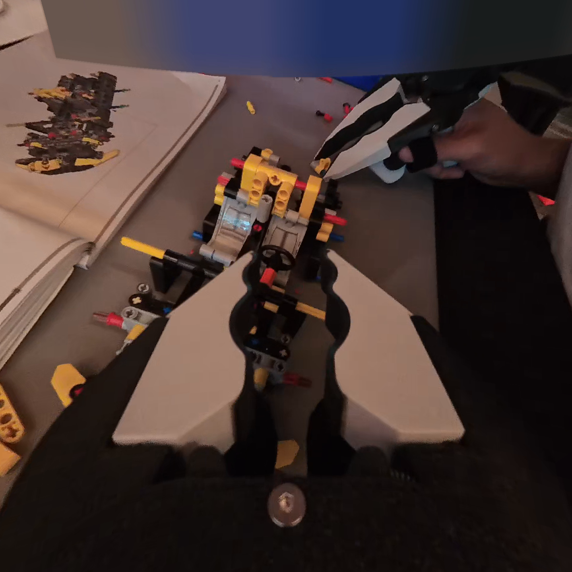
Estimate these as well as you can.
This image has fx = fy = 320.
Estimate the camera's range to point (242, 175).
21.3 cm

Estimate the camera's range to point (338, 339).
10.8 cm

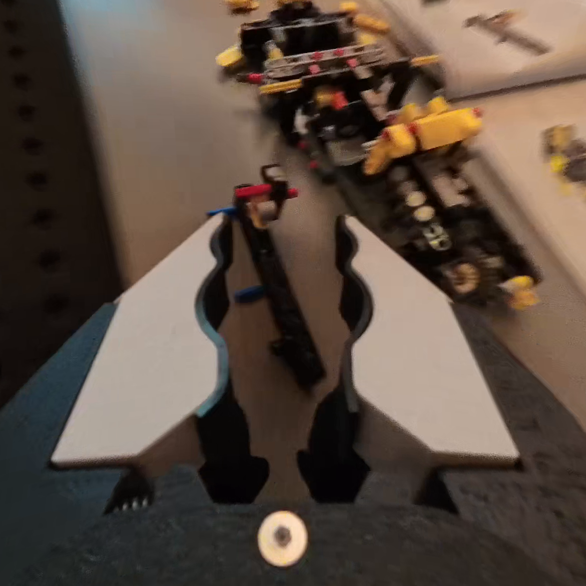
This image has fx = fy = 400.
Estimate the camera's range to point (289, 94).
21.9 cm

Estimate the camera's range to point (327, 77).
21.9 cm

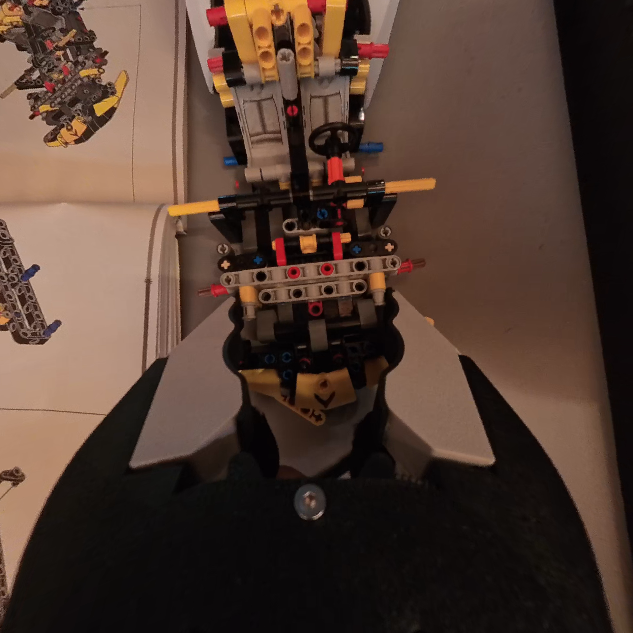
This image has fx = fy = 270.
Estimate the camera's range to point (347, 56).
11.8 cm

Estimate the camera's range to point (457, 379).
8.0 cm

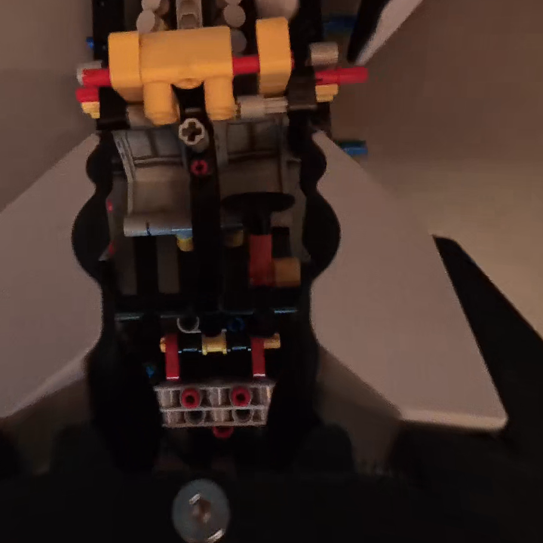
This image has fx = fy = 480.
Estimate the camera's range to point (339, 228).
9.8 cm

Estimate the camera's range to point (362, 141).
17.3 cm

